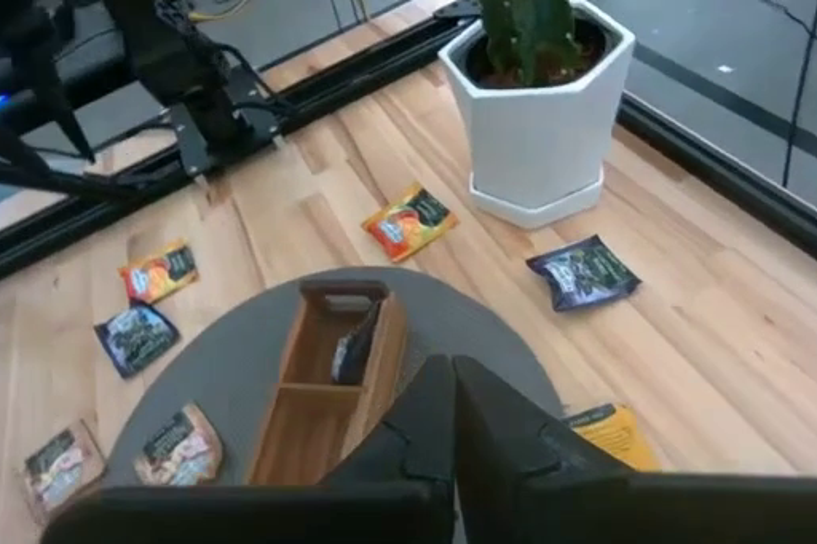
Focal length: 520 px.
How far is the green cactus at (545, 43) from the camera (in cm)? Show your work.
Physical size ~ 6.4 cm
Edges: (489, 43), (576, 43)
Size in pixels = 576 - 489 = 87 px
Distance = focal length * physical size / size in pixels = 520 * 6.4 / 87 = 38.3 cm
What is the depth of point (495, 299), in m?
0.433
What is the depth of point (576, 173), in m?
0.425
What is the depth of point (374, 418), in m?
0.353
